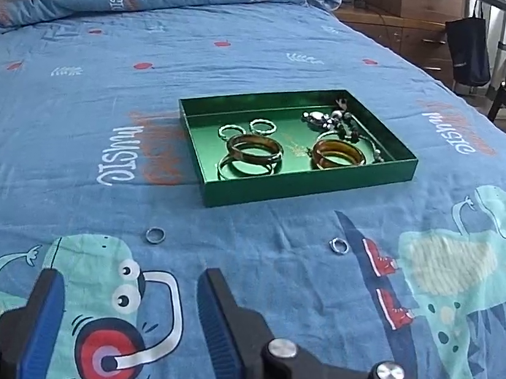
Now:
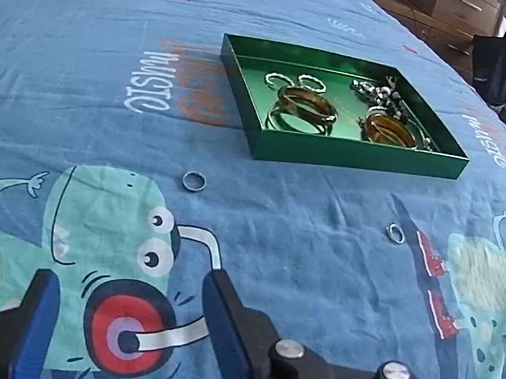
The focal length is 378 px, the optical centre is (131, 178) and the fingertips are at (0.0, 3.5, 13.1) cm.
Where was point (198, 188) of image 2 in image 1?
[159, 240]
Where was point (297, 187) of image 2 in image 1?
[244, 224]
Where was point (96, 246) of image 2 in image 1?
[80, 296]
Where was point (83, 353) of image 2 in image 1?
[75, 375]
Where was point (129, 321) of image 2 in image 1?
[108, 348]
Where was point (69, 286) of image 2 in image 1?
[62, 328]
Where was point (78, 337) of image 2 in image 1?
[71, 364]
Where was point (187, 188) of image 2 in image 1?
[150, 242]
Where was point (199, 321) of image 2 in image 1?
[162, 342]
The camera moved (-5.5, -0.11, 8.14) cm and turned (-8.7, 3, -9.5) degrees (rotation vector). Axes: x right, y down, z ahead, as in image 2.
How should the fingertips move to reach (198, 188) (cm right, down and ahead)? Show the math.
Match in image 1: (159, 240)
Lens distortion: small
Corrected for the turn = (159, 240) rotated by (8.7, -3, 9.5) degrees = (133, 184)
Shift in x = 133 − 198 = -65 px
Pixels from centre = 133 − 131 = 2 px
Depth = (focal length × move right − pixels from centre × move ahead) ÷ shift = (378 × (-5.5) − 2 × 8.14) ÷ (-65) = (-2079 − 16.28) ÷ (-65) = -2095.28 ÷ (-65) = 32.2 cm
Right of the camera = (x − centre x) × depth ÷ focal length = (198 − 131) × 32.2 ÷ 378 = 5.7 cm
Down from the camera = (y − centre y) × depth ÷ focal length = (188 − 178) × 32.2 ÷ 378 = 0.9 cm
From the fingertips = (right, down, depth) − fingertips = (5.7, 0.9, 32.2) − (0.0, 3.5, 13.1) = (5.7, -2.6, 19.1) cm
Between the fingers? no
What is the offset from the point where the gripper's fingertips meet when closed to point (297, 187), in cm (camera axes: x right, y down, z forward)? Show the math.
Match in image 1: (244, 224)
Lens distortion: too large to triangulate
Depth ≈ 32.0 cm
Right of the camera ≈ 15.1 cm
Down from the camera ≈ 0.9 cm
From the fingertips = (right, down, depth) − fingertips = (15.1, 0.9, 32.0) − (0.0, 3.5, 13.1) = (15.1, -2.6, 18.9) cm
Between the fingers? no
